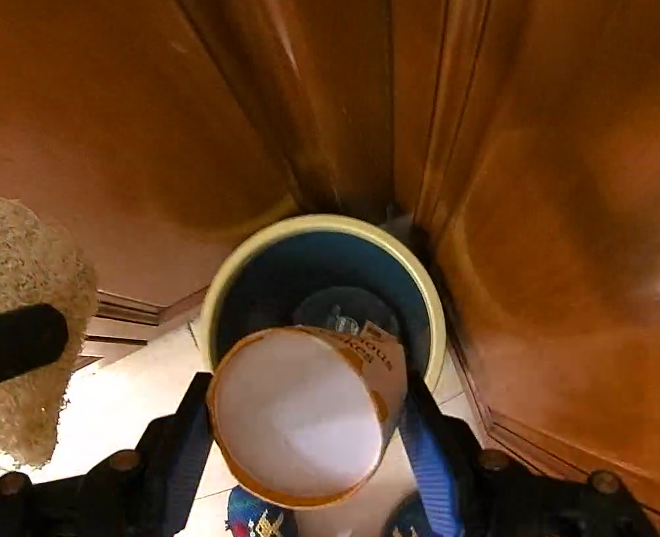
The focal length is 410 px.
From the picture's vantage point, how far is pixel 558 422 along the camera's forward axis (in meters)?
0.214

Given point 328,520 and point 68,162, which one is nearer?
point 68,162

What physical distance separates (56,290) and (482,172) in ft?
0.662

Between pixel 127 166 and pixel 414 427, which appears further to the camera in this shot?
pixel 127 166

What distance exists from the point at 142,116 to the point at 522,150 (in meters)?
0.187

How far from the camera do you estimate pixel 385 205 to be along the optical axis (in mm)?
475

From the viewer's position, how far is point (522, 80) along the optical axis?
0.410 feet

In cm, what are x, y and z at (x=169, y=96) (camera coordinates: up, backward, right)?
(9.0, -18.6, -8.3)

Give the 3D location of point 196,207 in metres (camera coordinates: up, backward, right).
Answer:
(0.049, -0.302, -0.104)

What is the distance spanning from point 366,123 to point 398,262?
13.9 centimetres

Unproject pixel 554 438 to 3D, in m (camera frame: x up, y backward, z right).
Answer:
(-0.114, -0.227, 0.155)

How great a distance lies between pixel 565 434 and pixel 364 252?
0.883 ft

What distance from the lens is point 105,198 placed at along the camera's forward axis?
0.774 feet

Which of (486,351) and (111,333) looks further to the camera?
(111,333)

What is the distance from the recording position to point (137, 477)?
2.66 inches

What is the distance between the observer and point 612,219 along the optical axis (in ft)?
0.359

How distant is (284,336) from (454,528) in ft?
0.190

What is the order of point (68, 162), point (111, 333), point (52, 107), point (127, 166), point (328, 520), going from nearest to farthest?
point (52, 107)
point (68, 162)
point (127, 166)
point (111, 333)
point (328, 520)

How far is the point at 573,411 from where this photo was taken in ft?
0.618

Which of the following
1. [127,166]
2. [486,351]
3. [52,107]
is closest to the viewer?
[52,107]

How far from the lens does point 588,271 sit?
0.452 ft

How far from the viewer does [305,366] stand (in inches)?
3.65

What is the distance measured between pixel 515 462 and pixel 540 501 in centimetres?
1.4
